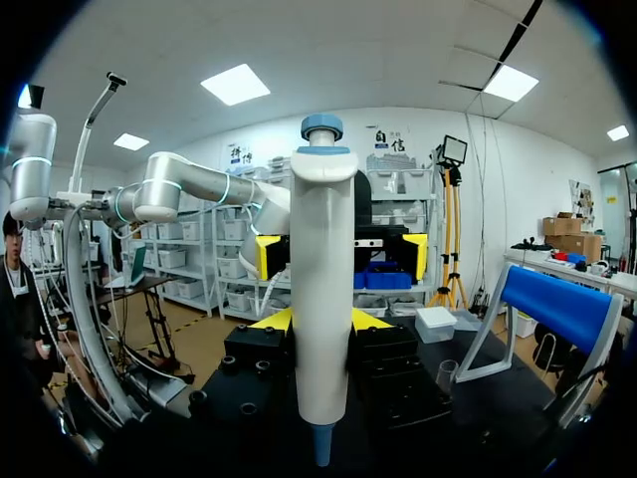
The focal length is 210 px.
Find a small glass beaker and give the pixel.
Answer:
[447,376]

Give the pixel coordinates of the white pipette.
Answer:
[321, 299]

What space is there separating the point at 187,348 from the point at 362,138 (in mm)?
2977

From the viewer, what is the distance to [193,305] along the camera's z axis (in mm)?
2304

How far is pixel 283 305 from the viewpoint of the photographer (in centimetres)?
204.4

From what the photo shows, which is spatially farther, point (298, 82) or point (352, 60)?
point (298, 82)

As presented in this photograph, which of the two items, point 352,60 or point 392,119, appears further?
point 392,119

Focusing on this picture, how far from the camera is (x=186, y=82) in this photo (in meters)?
1.423

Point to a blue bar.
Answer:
(557,309)

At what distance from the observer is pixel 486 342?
0.410 meters

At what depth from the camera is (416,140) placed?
2210mm

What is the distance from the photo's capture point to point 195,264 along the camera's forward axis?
2.796 metres

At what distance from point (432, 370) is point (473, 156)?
2706 mm

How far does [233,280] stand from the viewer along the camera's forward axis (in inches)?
83.79

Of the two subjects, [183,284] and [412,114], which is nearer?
[412,114]

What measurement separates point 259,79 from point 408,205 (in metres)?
2.037

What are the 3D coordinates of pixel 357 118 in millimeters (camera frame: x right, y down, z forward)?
(443, -1446, 2346)

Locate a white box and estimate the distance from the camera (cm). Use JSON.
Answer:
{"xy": [436, 324], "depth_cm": 49.6}

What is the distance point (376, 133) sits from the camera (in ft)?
7.554

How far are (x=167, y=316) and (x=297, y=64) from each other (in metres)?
3.257

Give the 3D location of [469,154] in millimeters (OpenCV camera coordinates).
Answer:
(1872, -994, 2067)
